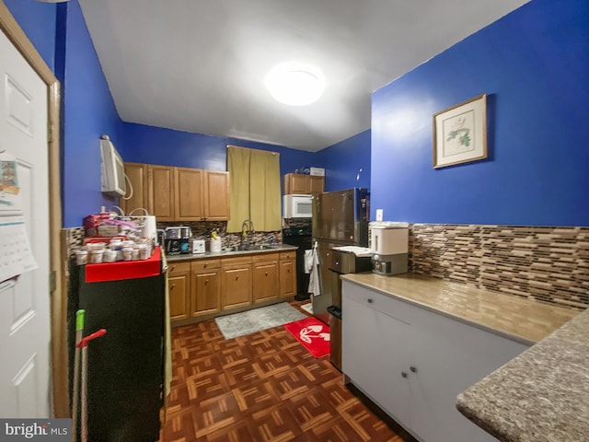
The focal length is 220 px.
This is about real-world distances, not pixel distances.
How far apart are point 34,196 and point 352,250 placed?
2126mm

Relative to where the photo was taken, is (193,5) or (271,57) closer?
(193,5)

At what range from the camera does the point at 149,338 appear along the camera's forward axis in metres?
1.28

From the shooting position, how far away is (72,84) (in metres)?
1.28

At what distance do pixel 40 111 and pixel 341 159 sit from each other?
3555 mm

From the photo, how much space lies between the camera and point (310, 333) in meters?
2.60

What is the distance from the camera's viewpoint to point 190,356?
2213 millimetres

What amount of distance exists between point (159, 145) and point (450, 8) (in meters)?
3.53

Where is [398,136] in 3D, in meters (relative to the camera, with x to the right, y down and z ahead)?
(0.99, -0.81, 2.10)

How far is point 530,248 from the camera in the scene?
1327 millimetres

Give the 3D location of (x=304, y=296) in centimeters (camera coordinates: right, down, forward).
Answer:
(16, 125, 366)

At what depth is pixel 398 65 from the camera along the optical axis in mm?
1917

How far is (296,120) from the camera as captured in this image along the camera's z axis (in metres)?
2.98

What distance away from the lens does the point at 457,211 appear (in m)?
1.67

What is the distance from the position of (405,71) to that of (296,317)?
9.99 ft

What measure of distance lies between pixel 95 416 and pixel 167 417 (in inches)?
19.1

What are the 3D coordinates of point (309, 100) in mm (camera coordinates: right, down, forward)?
(155, -1229, 2240)

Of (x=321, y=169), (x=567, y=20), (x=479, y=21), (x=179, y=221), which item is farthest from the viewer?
(x=321, y=169)

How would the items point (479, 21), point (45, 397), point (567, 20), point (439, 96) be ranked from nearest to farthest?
point (45, 397) → point (567, 20) → point (479, 21) → point (439, 96)

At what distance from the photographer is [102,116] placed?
1.99 m

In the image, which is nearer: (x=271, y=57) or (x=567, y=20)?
(x=567, y=20)

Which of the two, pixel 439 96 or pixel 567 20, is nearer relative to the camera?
pixel 567 20

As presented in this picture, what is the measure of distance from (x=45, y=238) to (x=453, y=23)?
2692 millimetres
